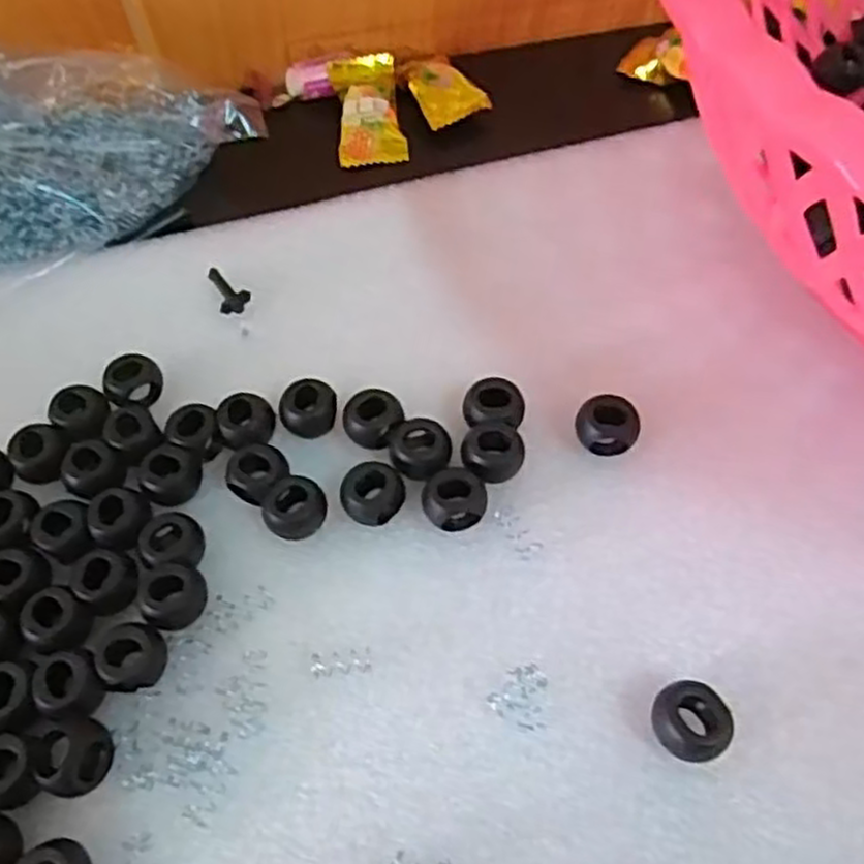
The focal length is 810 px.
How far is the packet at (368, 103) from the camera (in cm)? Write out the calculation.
Opposite edges: (361, 54), (374, 165)
Physical size: about 4.6 cm
Size in pixels = sqrt((374 - 361)^2 + (165 - 54)^2) = 112 px
Distance = focal length * physical size / size in pixels = 810 * 4.6 / 112 = 33.3 cm
